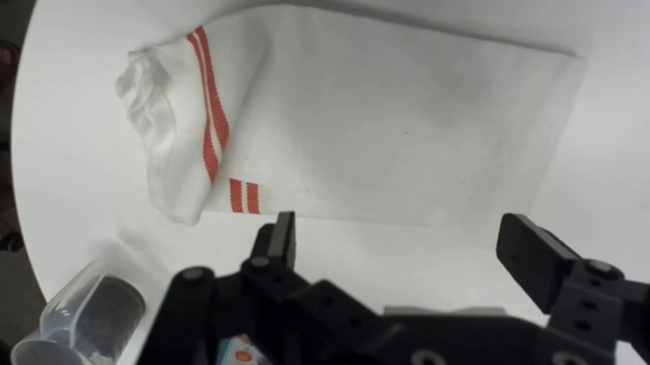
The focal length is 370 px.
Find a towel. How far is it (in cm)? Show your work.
Location: (321, 113)
Opposite edges: (127, 111), (564, 125)
Size in pixels = sqrt((564 - 127)^2 + (125 - 111)^2) = 437 px
Real size: about 32.9 cm
Distance from the camera = focal length * real size / size in pixels = 370 * 32.9 / 437 = 27.9 cm
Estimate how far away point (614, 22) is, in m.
0.240
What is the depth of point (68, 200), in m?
0.347
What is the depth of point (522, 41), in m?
0.249
